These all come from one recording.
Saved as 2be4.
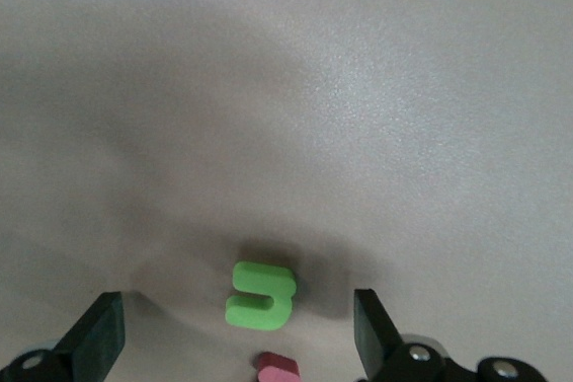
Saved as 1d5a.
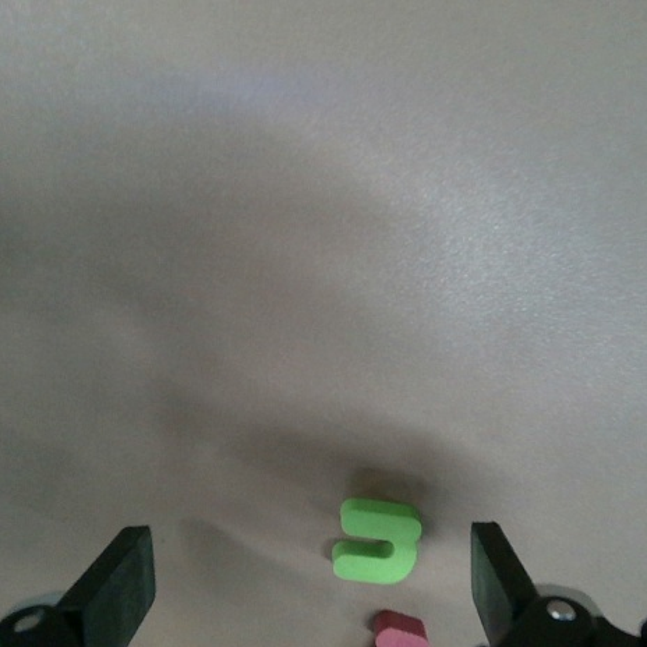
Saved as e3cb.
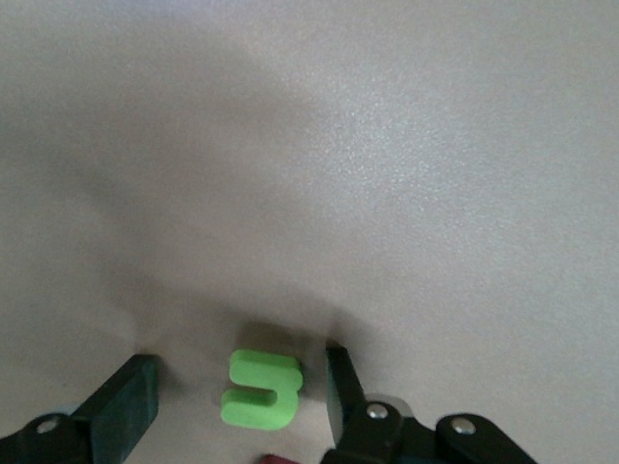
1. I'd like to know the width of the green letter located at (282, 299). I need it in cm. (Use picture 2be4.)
2.1 centimetres
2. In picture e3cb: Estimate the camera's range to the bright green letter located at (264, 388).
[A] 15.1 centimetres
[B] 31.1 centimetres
A
